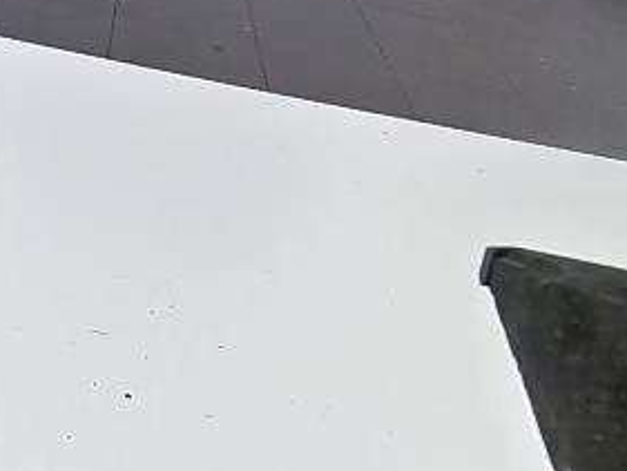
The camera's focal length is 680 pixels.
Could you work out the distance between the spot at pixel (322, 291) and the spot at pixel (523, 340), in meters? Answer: 0.210 meters
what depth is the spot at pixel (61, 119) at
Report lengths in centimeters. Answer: 33.2 centimeters
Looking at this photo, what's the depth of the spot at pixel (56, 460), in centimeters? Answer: 19.6 centimeters
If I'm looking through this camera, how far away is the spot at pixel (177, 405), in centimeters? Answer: 22.9 centimeters
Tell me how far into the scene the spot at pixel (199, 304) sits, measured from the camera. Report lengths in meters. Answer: 0.271 meters
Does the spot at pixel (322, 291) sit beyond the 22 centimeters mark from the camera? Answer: yes
